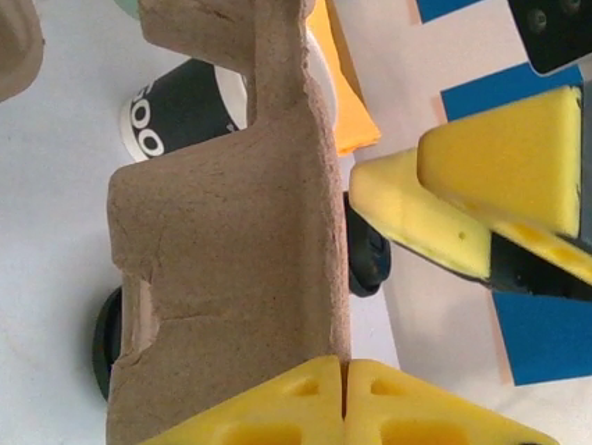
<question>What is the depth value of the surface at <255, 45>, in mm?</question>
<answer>The depth is 128 millimetres.</answer>
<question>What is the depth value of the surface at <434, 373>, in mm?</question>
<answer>The depth is 758 millimetres.</answer>
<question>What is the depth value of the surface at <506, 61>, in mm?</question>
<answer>The depth is 732 millimetres.</answer>
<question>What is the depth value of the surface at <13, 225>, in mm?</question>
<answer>The depth is 298 millimetres.</answer>
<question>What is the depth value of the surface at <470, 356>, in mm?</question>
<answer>The depth is 734 millimetres.</answer>
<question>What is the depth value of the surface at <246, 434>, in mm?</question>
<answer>The depth is 74 millimetres.</answer>
